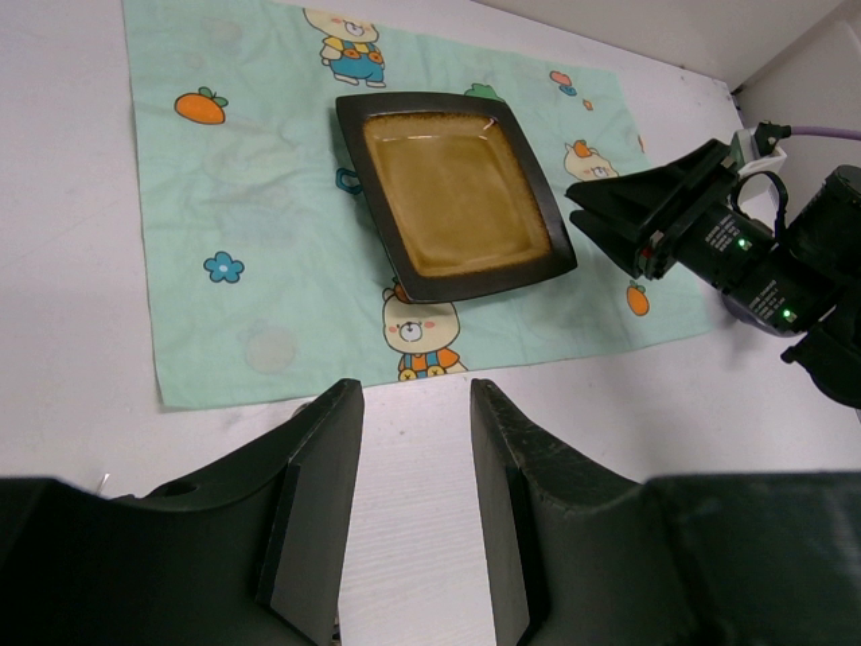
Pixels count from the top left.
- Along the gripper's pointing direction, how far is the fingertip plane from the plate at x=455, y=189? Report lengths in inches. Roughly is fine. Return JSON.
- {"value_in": 13}
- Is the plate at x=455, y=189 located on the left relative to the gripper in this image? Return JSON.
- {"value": false}
